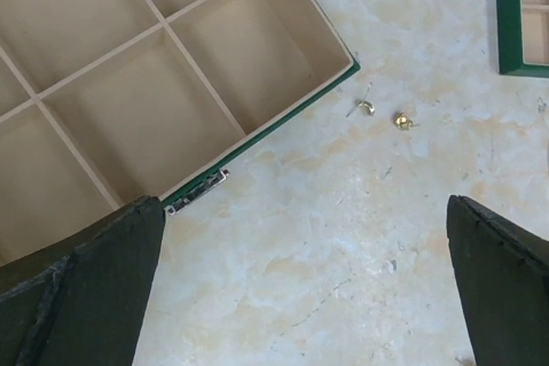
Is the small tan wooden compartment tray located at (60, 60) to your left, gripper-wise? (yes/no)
Yes.
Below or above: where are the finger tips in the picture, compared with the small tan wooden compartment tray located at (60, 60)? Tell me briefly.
In the picture, the finger tips are below the small tan wooden compartment tray located at (60, 60).
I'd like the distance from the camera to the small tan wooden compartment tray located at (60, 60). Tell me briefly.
The small tan wooden compartment tray located at (60, 60) sits 11.6 inches from the camera.
